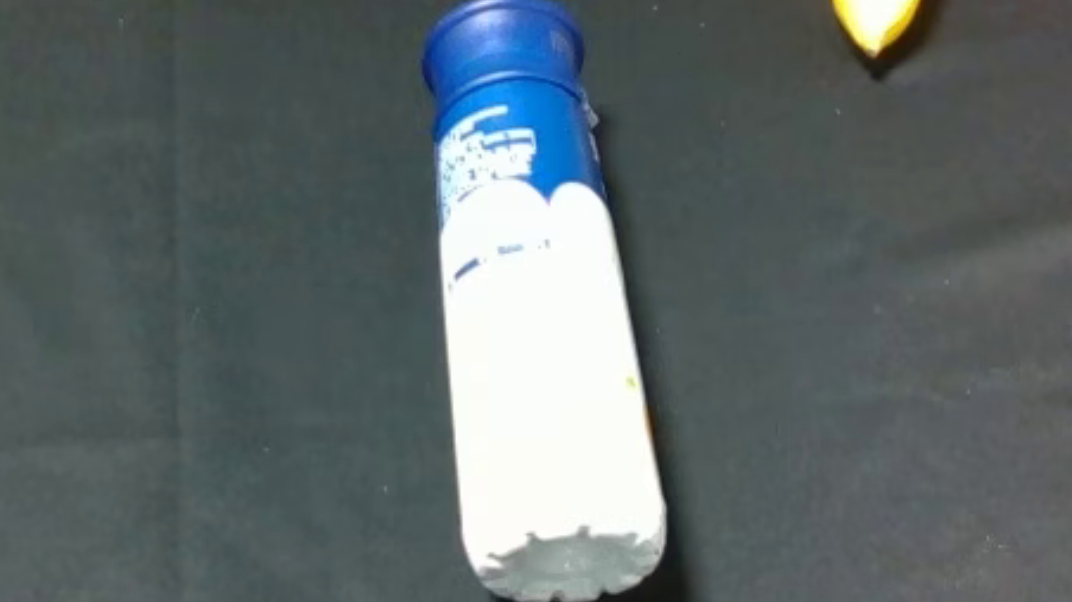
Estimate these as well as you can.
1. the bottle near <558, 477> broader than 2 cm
Yes.
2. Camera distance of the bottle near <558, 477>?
The camera is 35 cm from the bottle near <558, 477>.
